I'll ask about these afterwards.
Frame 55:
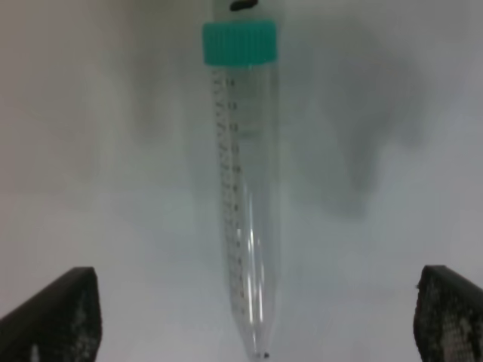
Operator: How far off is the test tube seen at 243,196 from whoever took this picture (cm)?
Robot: In this image, the depth of the test tube seen at 243,196 is roughly 16.8 centimeters.
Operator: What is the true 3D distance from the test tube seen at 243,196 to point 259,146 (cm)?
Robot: The straight-line distance between the test tube seen at 243,196 and point 259,146 is 2.0 centimeters.
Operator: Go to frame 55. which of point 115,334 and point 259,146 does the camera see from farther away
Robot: Between point 259,146 and point 115,334, the one that lies farther from the camera is point 115,334.
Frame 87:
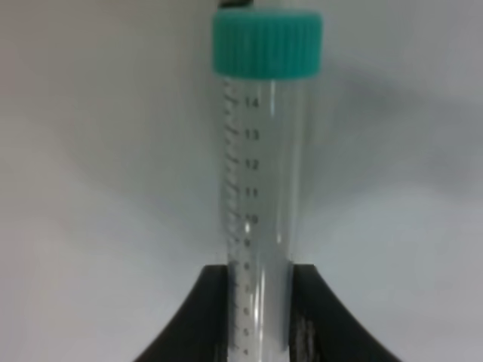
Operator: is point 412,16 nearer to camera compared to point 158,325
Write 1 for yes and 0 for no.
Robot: 1
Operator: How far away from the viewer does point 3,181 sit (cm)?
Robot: Along the camera's viewing axis, point 3,181 is 14.2 centimeters out.
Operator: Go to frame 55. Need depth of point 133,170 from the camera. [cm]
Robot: The z-distance from the camera to point 133,170 is 16.7 centimeters.
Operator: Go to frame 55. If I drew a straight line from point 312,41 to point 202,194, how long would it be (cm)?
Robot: The segment joining point 312,41 and point 202,194 has a length of 6.6 centimeters.
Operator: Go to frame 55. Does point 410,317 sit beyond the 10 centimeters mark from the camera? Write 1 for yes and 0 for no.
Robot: 1
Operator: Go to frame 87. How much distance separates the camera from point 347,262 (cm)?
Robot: Seen from the camera, point 347,262 lies at a depth of 14.9 centimeters.
